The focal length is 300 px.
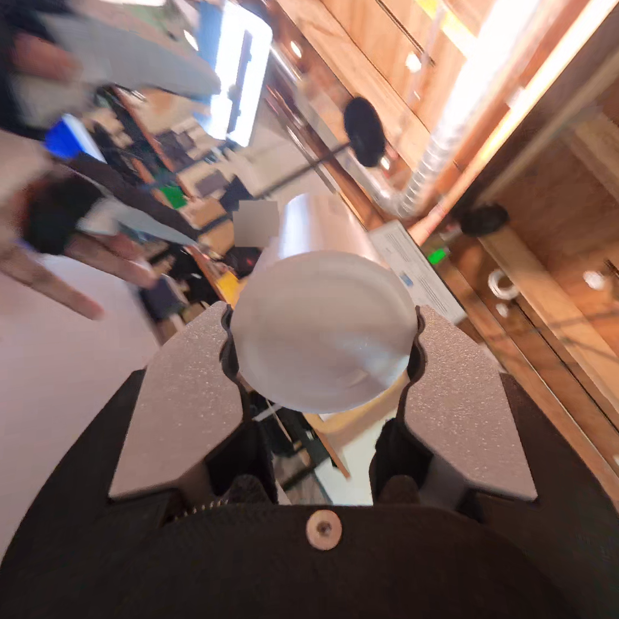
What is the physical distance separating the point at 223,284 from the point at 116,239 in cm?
181.5

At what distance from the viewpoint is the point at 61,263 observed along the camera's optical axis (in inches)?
16.42

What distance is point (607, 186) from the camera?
195.9 centimetres

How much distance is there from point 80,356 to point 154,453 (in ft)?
1.128

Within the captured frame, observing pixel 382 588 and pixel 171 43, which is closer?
pixel 382 588

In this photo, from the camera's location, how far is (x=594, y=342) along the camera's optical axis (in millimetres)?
2833

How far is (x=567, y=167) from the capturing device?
92.26 inches

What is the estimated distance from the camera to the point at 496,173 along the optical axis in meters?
2.130

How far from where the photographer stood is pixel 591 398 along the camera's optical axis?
3375 millimetres

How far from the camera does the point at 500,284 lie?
3485 mm

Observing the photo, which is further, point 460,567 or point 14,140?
point 14,140

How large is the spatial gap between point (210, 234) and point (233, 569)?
7.419ft

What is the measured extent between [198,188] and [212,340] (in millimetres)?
3377

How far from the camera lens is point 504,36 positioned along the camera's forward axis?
1564mm

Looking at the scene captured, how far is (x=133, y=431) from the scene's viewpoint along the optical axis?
0.071 m

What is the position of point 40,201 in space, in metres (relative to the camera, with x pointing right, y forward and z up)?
(-0.147, 0.176, 0.058)

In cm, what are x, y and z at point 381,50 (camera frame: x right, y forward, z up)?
(81.2, 340.7, 282.0)

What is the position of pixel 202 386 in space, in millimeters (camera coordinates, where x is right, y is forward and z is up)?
(-29, 83, -21)

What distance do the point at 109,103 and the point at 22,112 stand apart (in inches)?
109.56

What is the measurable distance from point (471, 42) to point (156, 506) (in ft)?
9.900
